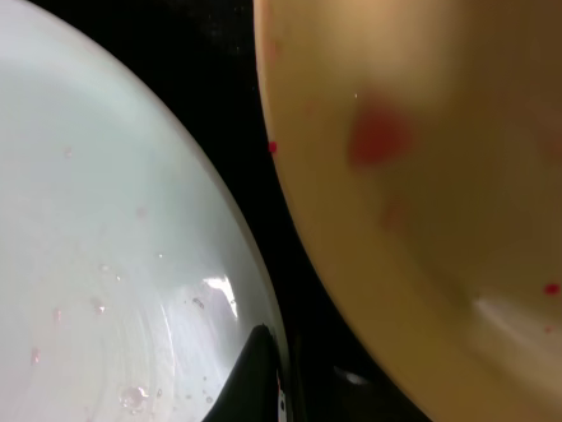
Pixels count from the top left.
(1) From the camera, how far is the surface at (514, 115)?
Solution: The depth is 7.7cm.
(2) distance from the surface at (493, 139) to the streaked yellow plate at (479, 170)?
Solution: The distance is about 0.6cm.
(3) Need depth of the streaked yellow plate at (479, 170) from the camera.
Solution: Maybe 8.0cm.
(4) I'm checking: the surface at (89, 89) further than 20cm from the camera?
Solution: no
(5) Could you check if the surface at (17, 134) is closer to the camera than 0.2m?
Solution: yes
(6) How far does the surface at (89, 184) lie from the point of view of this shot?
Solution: Close to 9.8cm.
